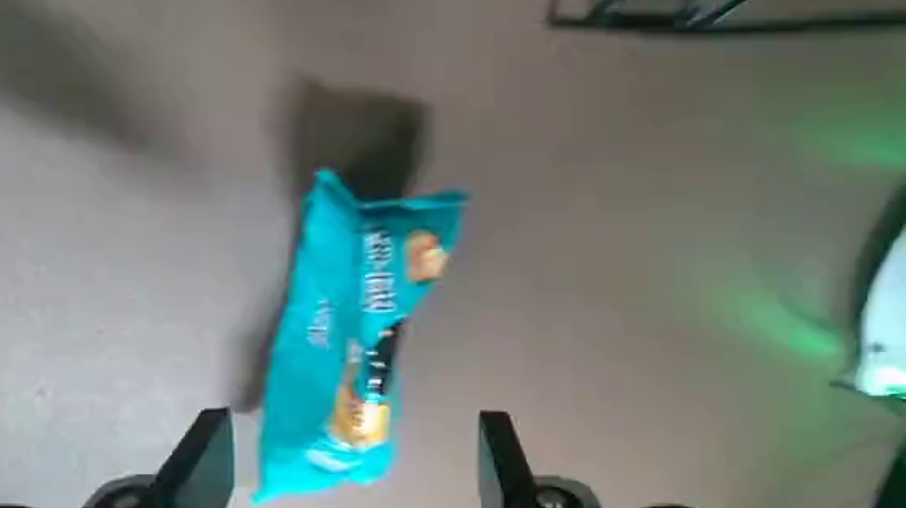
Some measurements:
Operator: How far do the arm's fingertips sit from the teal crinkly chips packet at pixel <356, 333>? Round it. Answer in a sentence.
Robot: The Euclidean distance from the gripper fingertips to the teal crinkly chips packet at pixel <356, 333> is 4 cm.
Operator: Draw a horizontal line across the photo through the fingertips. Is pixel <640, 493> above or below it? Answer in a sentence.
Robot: In the photo, pixel <640, 493> is below the fingertips.
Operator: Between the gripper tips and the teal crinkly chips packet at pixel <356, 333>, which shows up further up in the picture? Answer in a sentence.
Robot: The teal crinkly chips packet at pixel <356, 333> is further up in the picture.
